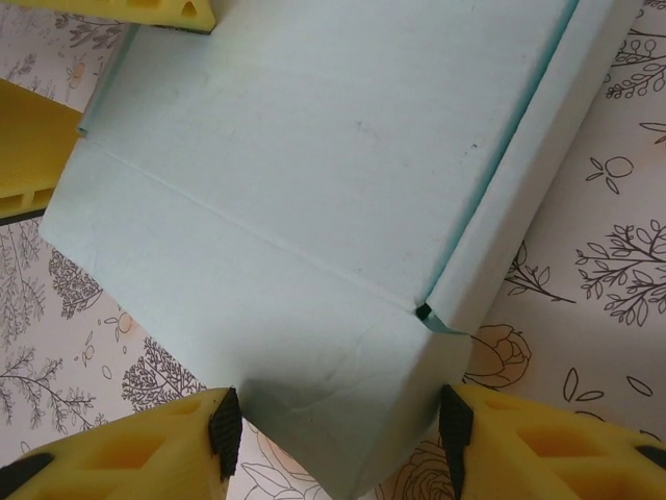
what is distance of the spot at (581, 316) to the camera roughly 0.098 m
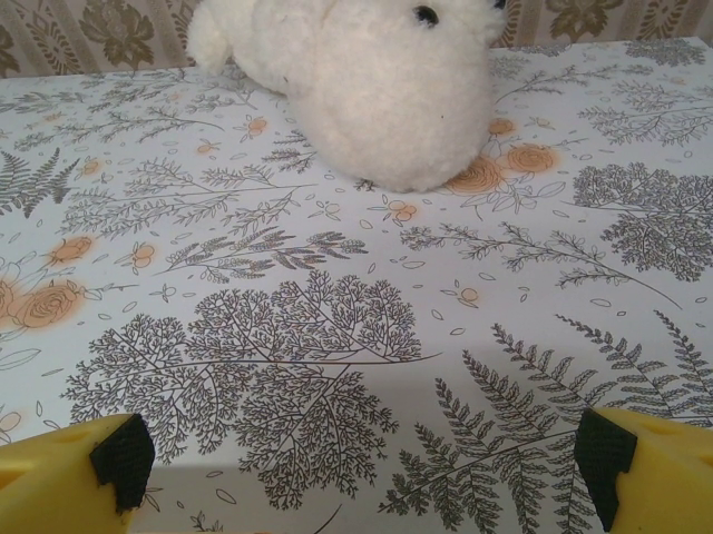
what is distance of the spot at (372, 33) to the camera roughly 0.196 m
